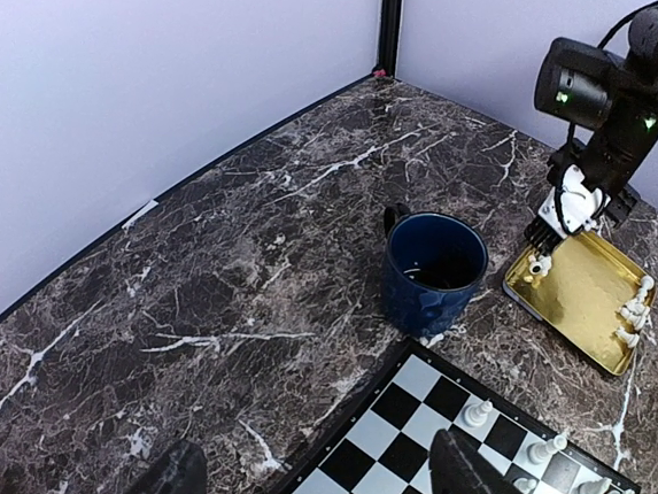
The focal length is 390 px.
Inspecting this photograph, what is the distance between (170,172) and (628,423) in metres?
0.635

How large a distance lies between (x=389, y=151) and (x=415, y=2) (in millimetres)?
367

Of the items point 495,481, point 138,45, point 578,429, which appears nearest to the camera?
point 495,481

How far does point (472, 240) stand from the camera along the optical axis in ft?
1.123

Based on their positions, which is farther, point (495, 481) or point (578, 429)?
point (578, 429)

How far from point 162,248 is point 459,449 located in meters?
0.422

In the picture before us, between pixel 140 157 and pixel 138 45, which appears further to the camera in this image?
pixel 140 157

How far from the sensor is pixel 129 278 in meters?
0.404

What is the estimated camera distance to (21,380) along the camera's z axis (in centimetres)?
31.1

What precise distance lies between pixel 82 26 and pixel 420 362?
0.476 m

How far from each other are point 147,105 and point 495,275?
18.10 inches

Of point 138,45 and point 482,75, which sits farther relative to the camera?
point 482,75

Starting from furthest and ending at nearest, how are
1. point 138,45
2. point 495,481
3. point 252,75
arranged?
point 252,75
point 138,45
point 495,481

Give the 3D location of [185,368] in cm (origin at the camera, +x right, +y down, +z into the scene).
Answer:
(-13.3, 11.3, 34.0)

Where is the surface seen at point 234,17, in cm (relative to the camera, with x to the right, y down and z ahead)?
(-12.4, -31.1, 46.2)

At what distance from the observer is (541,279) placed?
0.407 m

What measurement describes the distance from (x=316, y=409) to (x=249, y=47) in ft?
1.568

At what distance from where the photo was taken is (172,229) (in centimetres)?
45.6

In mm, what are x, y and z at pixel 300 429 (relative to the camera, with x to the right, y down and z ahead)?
(-23, 153, 307)

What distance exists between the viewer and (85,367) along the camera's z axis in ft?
1.086

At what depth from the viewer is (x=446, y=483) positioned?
0.243 feet

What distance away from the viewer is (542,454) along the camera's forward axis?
0.857 ft

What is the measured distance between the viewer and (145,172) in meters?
0.479
